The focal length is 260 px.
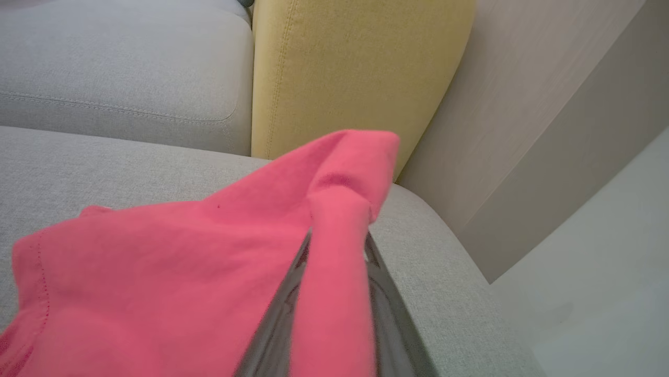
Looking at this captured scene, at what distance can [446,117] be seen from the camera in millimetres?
470

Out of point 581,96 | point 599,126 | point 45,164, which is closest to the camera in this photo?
point 45,164

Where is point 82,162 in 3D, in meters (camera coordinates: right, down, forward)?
(-0.242, -0.045, 0.240)

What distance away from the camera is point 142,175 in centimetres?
24.9

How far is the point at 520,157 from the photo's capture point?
0.35 meters

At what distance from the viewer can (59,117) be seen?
1.218 feet

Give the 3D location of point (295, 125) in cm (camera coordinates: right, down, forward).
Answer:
(-6.5, -13.8, 42.4)

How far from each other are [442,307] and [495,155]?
0.26 meters

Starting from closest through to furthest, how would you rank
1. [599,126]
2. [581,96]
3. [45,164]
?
1. [45,164]
2. [581,96]
3. [599,126]

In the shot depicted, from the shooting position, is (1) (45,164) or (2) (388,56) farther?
(2) (388,56)

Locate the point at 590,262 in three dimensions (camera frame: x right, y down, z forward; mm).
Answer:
(468, 96, 453)

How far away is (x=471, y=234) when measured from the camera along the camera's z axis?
1.461 feet

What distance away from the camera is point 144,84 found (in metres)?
0.43

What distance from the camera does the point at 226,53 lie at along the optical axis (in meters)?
0.70

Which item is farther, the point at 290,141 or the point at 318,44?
the point at 290,141

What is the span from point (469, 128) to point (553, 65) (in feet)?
0.44

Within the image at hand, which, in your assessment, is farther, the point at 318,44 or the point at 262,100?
the point at 262,100

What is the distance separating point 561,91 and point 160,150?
48.7cm

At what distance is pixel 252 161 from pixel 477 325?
0.32 metres

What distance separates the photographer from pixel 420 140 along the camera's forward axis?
52.3cm

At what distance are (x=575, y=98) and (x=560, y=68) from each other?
0.04 m

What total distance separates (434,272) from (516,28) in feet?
1.22

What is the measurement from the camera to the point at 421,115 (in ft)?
1.50
